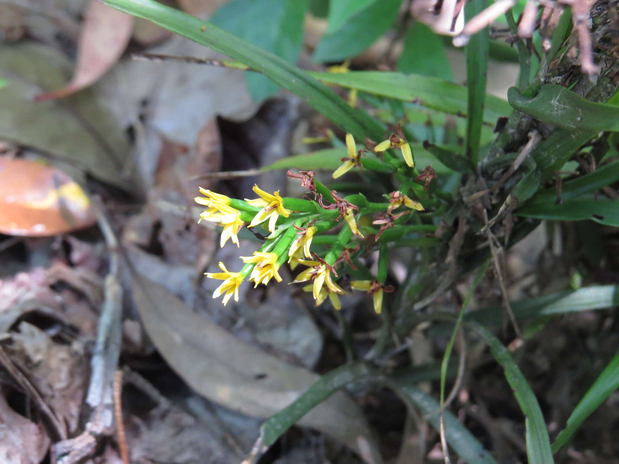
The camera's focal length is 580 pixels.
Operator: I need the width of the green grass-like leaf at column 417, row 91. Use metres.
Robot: I'd put it at 0.013m.
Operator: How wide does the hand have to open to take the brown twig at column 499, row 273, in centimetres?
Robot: Probably around 0.2cm.
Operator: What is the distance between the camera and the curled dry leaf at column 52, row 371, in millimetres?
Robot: Maybe 273mm.
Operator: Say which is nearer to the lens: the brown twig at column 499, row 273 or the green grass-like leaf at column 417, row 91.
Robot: Should be the brown twig.
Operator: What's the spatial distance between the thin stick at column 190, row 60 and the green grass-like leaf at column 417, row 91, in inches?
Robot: My estimate is 4.0in.
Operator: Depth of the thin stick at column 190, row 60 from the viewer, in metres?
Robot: It's roughly 0.242m from the lens.
